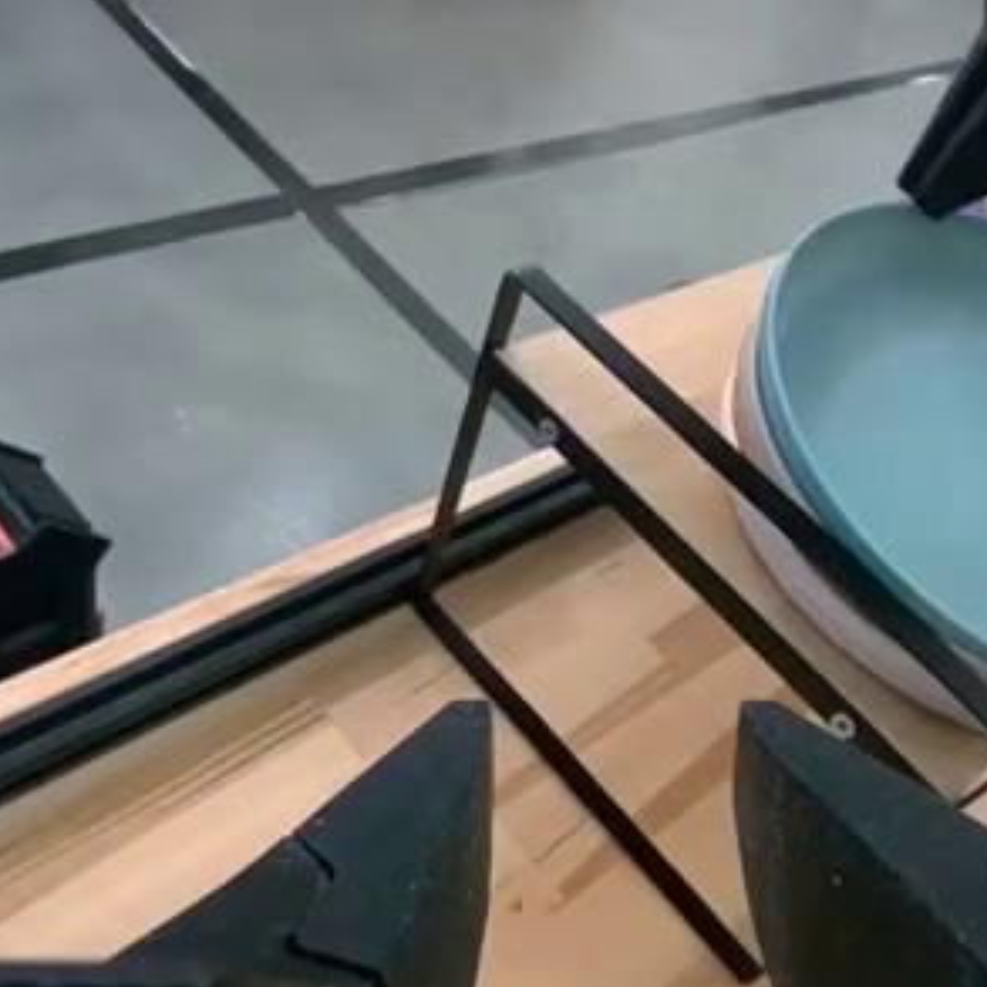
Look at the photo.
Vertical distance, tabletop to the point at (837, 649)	6 inches
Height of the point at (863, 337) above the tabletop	7 inches
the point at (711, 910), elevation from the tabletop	0 inches
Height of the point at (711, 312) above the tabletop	6 inches
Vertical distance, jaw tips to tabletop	11 inches
